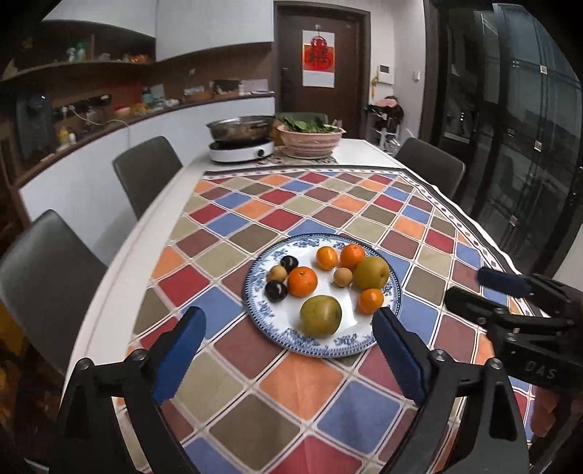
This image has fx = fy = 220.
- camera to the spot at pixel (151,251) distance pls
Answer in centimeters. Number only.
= 37.2
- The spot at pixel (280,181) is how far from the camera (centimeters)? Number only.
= 60.3
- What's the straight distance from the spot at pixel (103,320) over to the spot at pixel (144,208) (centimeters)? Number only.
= 53.6
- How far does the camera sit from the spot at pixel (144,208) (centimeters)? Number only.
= 66.3
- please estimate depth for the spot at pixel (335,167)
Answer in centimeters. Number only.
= 69.9
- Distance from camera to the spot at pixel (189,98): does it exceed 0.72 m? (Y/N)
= Y
